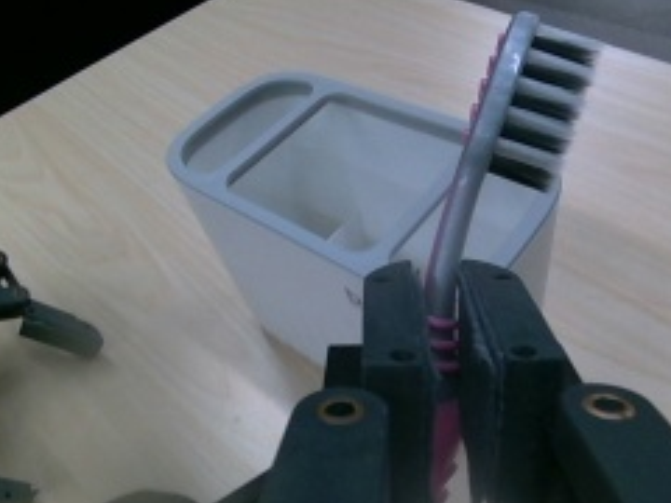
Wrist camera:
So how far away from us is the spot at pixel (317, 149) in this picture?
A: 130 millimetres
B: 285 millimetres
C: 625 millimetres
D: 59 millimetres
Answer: B: 285 millimetres
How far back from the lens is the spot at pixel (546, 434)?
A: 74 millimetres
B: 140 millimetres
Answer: A: 74 millimetres
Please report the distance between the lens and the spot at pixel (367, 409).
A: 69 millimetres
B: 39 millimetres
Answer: A: 69 millimetres
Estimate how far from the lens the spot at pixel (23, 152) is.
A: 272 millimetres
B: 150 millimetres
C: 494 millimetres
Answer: C: 494 millimetres
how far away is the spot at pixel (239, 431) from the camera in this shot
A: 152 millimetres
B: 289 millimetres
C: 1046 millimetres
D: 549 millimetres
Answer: B: 289 millimetres
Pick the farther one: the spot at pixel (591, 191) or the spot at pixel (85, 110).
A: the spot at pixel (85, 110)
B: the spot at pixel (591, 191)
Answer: A: the spot at pixel (85, 110)
